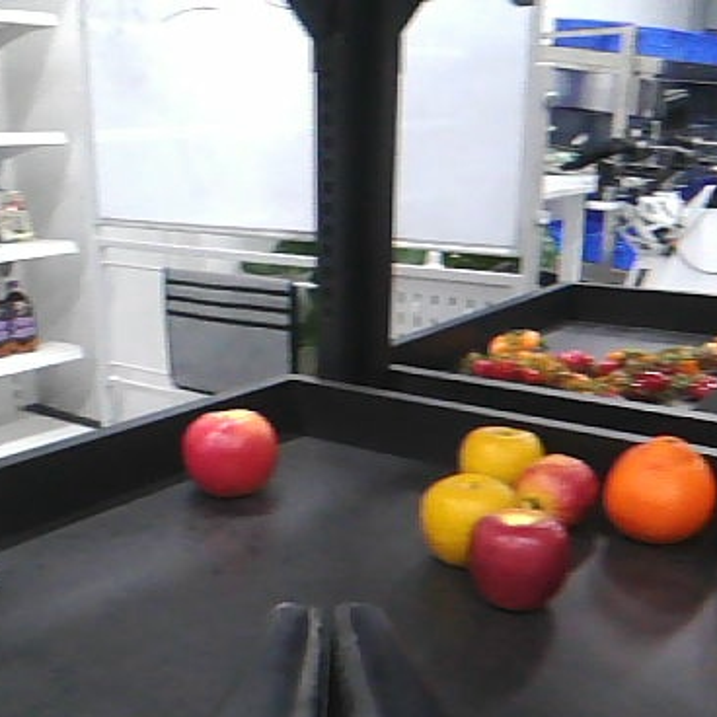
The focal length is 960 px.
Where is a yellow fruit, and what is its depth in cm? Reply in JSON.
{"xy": [460, 497], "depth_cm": 81.7}
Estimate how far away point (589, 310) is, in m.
1.807
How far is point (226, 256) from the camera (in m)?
2.311
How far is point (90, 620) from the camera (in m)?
0.745
